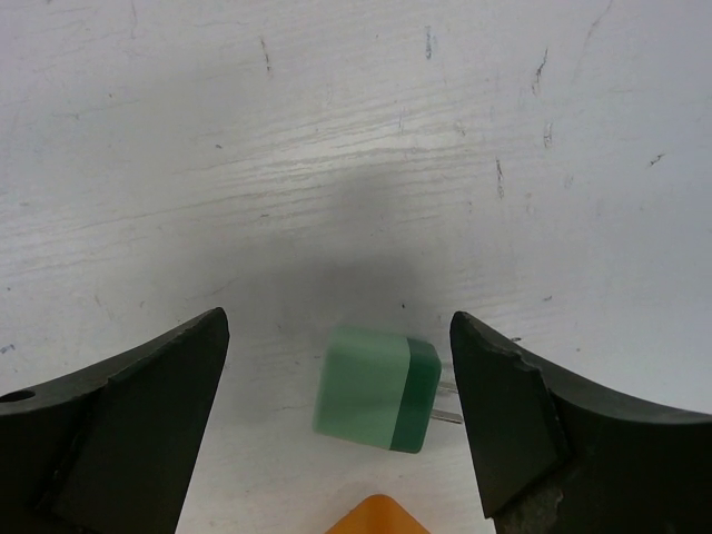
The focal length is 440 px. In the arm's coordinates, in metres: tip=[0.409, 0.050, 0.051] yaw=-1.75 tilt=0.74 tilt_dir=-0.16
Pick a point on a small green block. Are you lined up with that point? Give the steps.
Small green block: pixel (379, 377)
Spot straight below the gripper: (342, 300)
Offset right in the image ≈ 0.016 m
Offset up in the image ≈ -0.025 m
Image right, in the arm's axes = (cos(yaw), sin(yaw)) = (cos(-1.75), sin(-1.75)) = (-0.178, -0.984)
Image up, in the arm's axes = (-sin(yaw), cos(yaw)) = (0.984, -0.178)
Move = offset right × image right + offset up × image up = 0.016 × (-0.178, -0.984) + (-0.025) × (0.984, -0.178) = (-0.027, -0.011) m
Target = tip + move = (0.409, 0.050) + (-0.027, -0.011) = (0.382, 0.039) m
Distance to move = √((-0.027)² + (-0.011)²) = 0.029 m
Lined up (within 0.02 m)? 0.029 ≥ 0.02, so no
